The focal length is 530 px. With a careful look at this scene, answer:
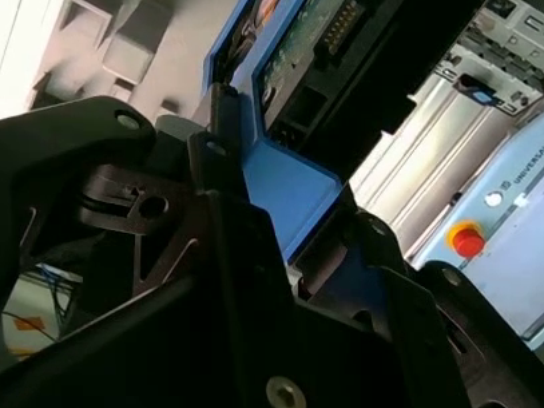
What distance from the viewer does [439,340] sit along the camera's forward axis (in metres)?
0.096

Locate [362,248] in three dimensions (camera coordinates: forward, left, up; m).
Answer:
(0.126, -0.021, -0.010)

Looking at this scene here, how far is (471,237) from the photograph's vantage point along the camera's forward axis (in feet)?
1.781

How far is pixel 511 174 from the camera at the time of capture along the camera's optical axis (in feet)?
1.722

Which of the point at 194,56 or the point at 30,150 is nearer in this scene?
the point at 30,150

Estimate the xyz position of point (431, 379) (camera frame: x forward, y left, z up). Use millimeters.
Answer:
(86, -25, -27)

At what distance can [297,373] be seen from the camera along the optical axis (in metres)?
0.074

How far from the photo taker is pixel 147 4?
0.446 metres

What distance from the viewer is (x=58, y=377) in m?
0.062

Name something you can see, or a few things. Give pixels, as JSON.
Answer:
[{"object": "grey fixture plate", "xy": [119, 14]}]

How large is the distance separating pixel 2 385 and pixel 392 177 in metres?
0.539

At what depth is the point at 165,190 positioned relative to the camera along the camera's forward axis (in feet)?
0.365

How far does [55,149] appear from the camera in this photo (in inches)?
3.70

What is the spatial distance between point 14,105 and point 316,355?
0.509m

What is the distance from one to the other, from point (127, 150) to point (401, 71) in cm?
6.7

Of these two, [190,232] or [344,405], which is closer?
[344,405]

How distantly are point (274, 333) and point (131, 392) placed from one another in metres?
0.022

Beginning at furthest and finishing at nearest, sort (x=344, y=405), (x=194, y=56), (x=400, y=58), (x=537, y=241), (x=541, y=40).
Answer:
1. (x=537, y=241)
2. (x=194, y=56)
3. (x=541, y=40)
4. (x=400, y=58)
5. (x=344, y=405)
